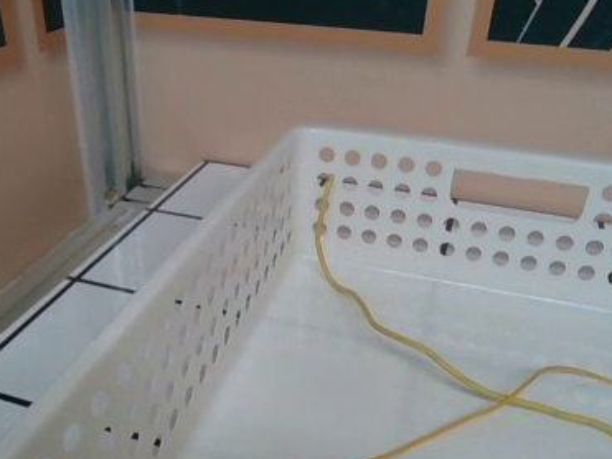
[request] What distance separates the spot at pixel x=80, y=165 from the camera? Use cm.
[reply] 51.4 centimeters.
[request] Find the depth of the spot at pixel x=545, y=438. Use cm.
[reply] 27.7 centimeters.
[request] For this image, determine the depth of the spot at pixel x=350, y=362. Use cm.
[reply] 31.5 centimeters.
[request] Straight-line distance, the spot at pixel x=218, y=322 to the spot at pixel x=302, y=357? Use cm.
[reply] 5.4 centimeters.
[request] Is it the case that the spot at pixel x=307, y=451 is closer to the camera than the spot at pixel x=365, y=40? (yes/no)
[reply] Yes.
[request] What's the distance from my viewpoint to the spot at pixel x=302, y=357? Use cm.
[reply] 31.6 centimeters.
